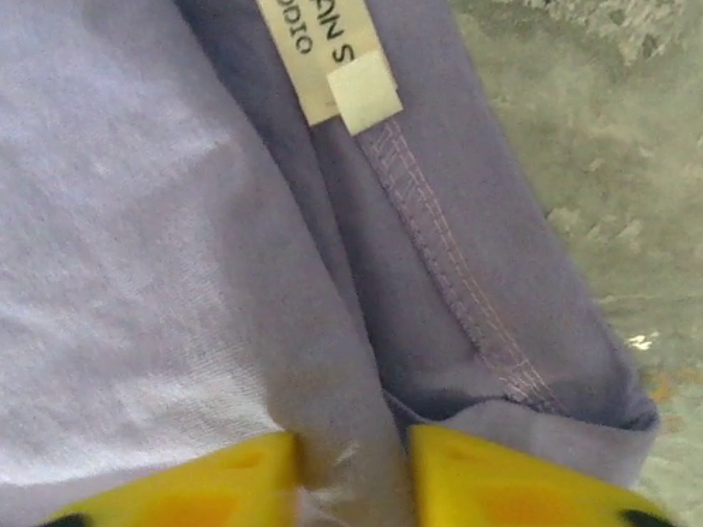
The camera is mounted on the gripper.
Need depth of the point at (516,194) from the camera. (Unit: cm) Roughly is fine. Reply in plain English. Close to 9 centimeters.
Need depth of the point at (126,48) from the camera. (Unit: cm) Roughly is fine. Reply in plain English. Close to 9 centimeters.
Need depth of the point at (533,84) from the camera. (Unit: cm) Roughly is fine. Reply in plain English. Close to 9 centimeters.
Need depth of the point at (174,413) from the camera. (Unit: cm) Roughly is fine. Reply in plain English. Close to 10 centimeters.
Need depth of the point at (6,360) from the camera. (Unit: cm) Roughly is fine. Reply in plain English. Close to 11 centimeters.
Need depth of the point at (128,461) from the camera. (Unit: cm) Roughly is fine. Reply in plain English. Close to 11 centimeters.
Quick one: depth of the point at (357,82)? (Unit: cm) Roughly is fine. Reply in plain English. Depth: 9 centimeters.
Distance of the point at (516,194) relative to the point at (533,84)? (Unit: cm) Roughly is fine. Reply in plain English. I get 2 centimeters.
